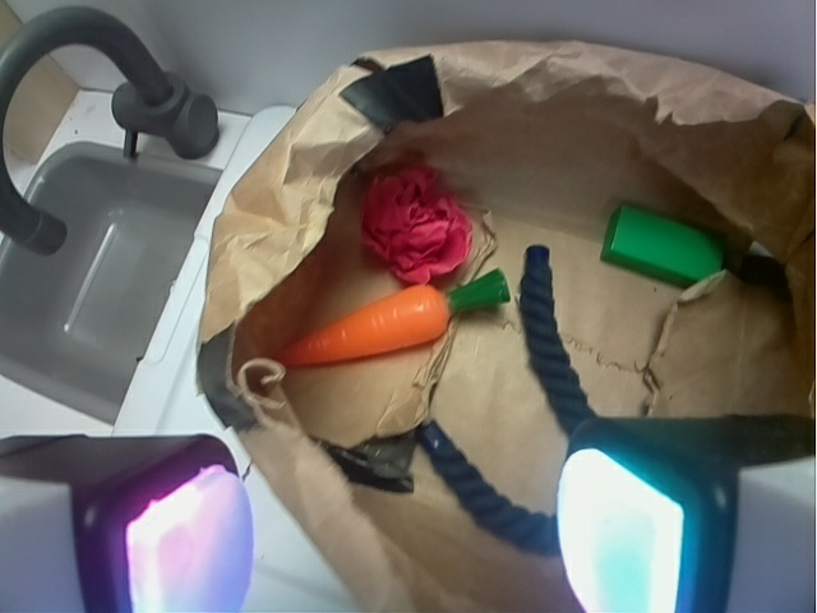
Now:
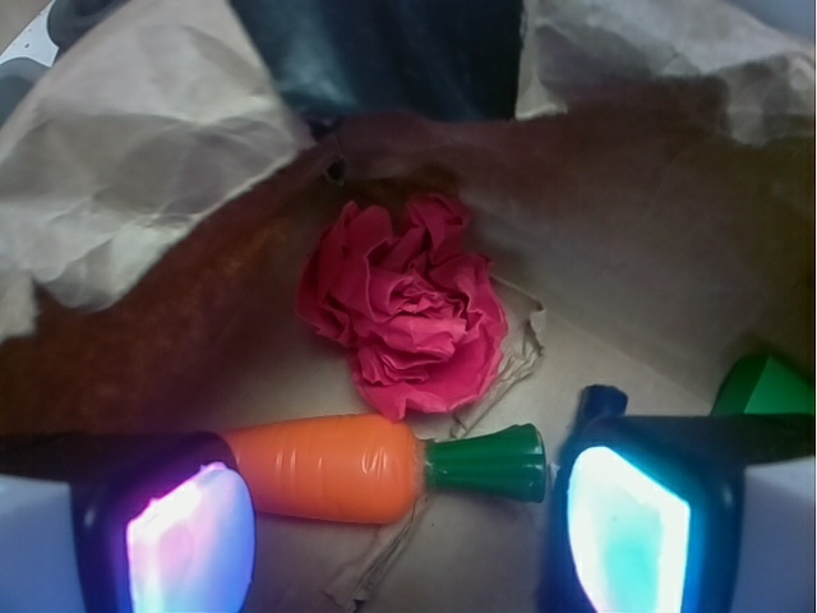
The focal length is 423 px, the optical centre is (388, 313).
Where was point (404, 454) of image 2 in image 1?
[436, 298]
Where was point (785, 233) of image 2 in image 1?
[606, 134]
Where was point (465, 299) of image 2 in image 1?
[445, 212]
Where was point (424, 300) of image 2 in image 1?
[425, 215]
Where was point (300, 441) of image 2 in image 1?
[380, 307]
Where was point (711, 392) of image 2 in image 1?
[601, 237]
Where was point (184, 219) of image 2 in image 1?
[336, 187]
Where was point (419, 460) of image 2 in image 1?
[444, 300]
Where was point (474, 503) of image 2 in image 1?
[480, 326]
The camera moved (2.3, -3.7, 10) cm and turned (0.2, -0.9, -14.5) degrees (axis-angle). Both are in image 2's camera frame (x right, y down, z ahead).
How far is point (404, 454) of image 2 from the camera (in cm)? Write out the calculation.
Match in image 1: (436, 298)
Lens distortion: small
With the camera's turn undone = (436, 298) rotated by (-0.2, 0.9, 14.5) degrees = (445, 313)
Disparity in y = 313 - 454 = -141 px
Pixels from centre = 313 - 313 = 0 px
Depth = (focal length * move down - pixels from centre * move ahead) / disparity = (423 * (-3.7) - 0 * 10) / (-141) = (-1565.1 - 0) / (-141) = -1565.1 / (-141) = 11.1 cm
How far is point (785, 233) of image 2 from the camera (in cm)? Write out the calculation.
Match in image 1: (606, 134)
Lens distortion: too large to triangulate
Depth by eye: about 10.5 cm
